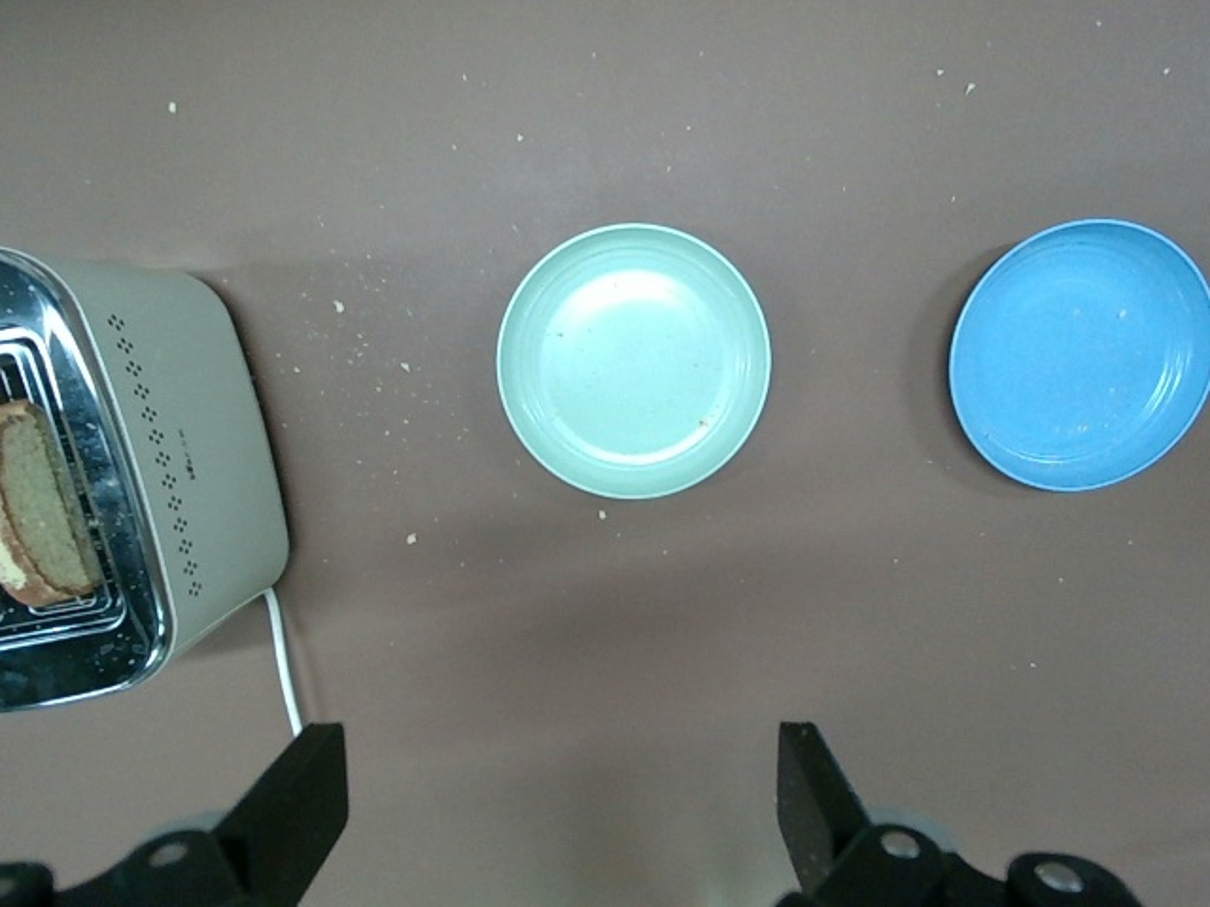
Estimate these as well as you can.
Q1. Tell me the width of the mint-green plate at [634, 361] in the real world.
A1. Around 19.9 cm across.

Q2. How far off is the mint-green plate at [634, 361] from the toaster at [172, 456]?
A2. Roughly 30.7 cm in a straight line.

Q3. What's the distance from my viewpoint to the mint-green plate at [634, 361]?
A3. I'd estimate 54.6 cm.

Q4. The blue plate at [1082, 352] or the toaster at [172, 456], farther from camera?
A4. It's the blue plate.

